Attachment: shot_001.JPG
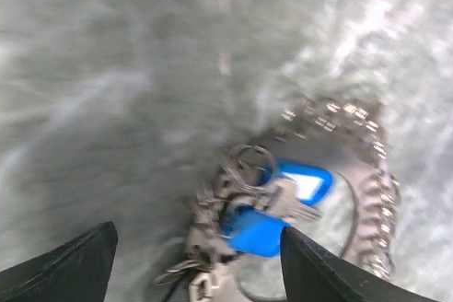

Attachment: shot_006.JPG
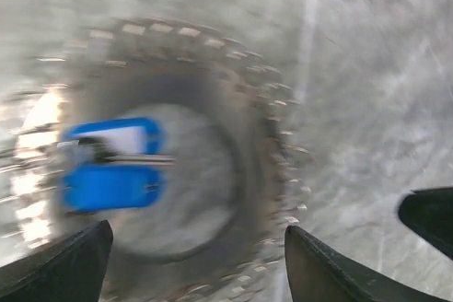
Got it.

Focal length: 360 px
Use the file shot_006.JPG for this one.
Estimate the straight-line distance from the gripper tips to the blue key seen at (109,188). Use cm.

5.6 cm.

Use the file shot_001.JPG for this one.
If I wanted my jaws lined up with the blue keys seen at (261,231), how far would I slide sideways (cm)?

Right 3.1 cm.

